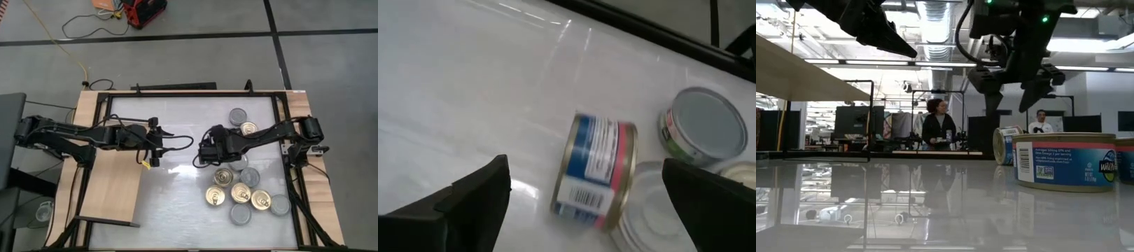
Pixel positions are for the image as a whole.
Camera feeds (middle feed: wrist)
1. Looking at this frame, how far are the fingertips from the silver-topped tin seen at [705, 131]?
6.5 inches
